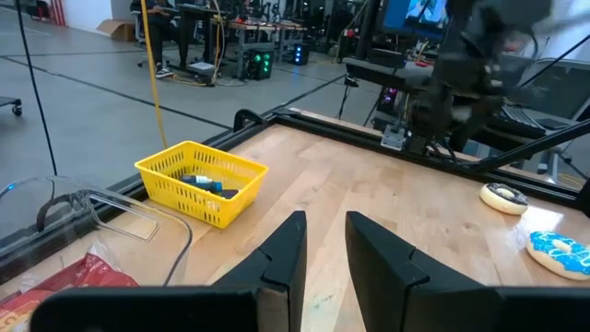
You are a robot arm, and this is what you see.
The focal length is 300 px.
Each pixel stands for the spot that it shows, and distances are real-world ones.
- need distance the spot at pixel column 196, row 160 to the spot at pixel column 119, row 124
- approx. 2486 mm
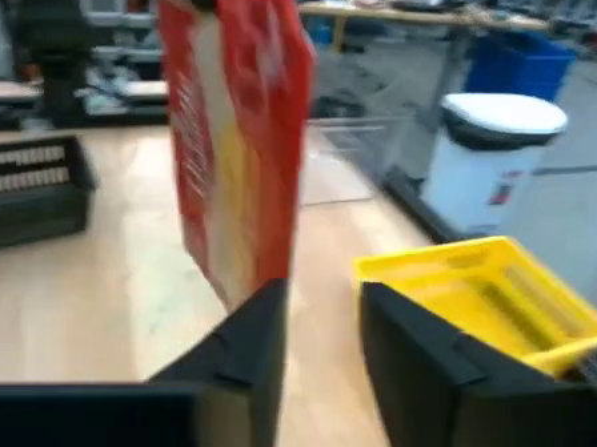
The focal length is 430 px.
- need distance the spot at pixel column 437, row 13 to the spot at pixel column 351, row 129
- approx. 2468 mm
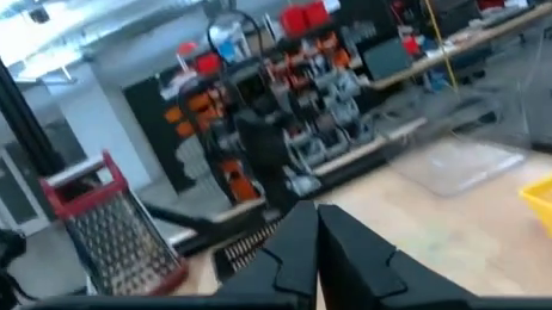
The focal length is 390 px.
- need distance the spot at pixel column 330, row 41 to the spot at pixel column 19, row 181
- approx. 3989 mm
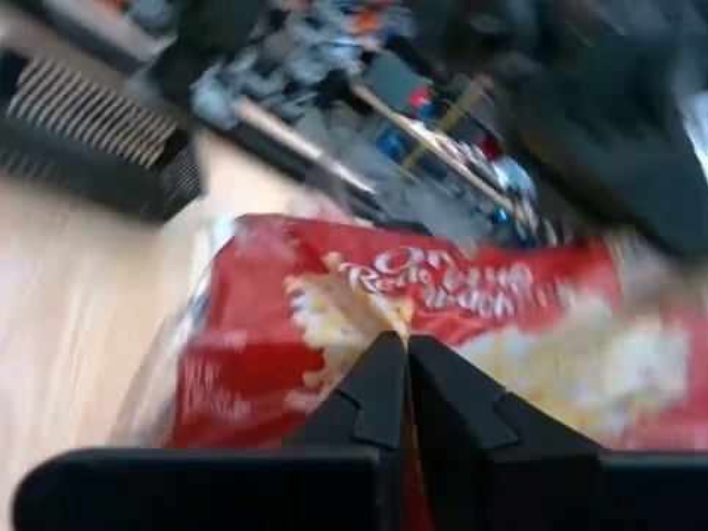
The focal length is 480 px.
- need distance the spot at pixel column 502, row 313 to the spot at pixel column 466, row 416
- approx. 59 mm
